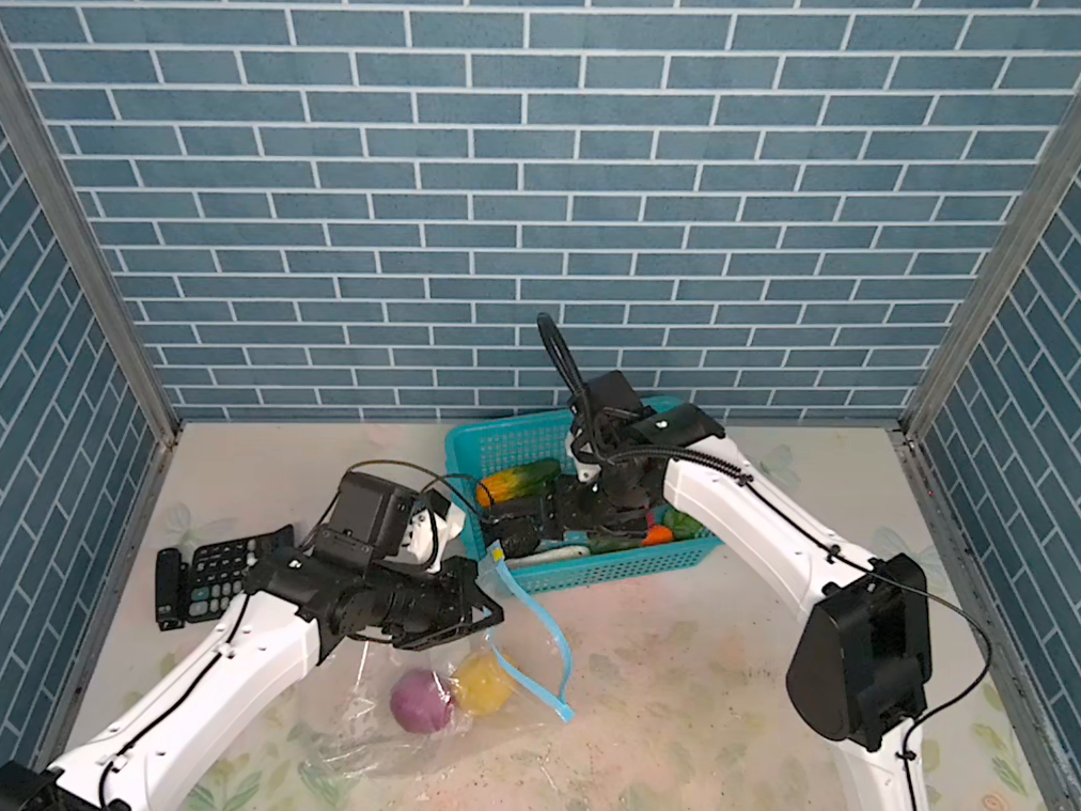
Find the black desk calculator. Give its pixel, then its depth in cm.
(213, 564), 104.8 cm
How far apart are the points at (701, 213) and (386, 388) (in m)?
0.524
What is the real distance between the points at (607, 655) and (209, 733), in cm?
58.4
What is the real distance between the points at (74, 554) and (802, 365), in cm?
106.1
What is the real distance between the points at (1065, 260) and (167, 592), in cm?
118.5
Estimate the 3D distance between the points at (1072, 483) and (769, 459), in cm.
38.5
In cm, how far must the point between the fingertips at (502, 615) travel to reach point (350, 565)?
21.2
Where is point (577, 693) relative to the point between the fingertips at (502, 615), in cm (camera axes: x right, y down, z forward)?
8.9, 11.9, 15.9
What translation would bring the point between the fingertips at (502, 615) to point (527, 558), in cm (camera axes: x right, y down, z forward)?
2.9, -4.0, 22.3
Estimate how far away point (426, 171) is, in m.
0.950
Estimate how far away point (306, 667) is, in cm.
56.4
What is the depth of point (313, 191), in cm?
96.9
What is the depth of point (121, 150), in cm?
92.7
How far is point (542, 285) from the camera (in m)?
1.071
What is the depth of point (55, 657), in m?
0.977
